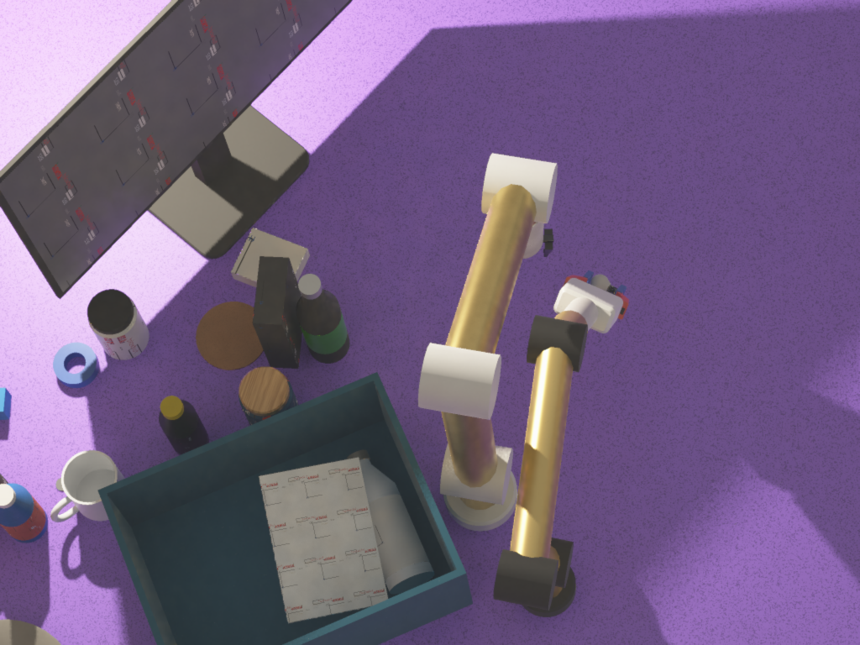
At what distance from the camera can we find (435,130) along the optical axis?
3.278 m

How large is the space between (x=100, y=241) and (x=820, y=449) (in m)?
1.029

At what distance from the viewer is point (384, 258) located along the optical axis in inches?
126.51

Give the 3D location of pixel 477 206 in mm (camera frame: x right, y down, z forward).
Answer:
(69, -168, 3232)

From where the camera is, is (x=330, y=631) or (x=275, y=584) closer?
(x=330, y=631)

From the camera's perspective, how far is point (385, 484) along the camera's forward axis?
3030 millimetres

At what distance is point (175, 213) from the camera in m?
3.250

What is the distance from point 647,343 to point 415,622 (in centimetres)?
51.6

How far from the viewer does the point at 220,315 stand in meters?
3.196

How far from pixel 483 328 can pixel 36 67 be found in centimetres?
105.3

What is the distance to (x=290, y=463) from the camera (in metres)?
3.112

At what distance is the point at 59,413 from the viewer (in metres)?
3.165

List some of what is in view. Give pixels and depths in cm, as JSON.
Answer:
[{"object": "coaster", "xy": [228, 336], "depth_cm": 318.3}, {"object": "bulb", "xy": [603, 284], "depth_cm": 305.3}]

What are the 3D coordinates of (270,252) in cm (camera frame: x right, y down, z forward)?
(-22.8, -10.0, 319.8)

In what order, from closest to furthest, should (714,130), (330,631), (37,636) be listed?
(330,631) → (37,636) → (714,130)

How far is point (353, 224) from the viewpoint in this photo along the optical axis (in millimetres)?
3235

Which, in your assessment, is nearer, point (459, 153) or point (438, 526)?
point (438, 526)

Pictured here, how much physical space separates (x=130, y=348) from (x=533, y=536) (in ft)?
2.509
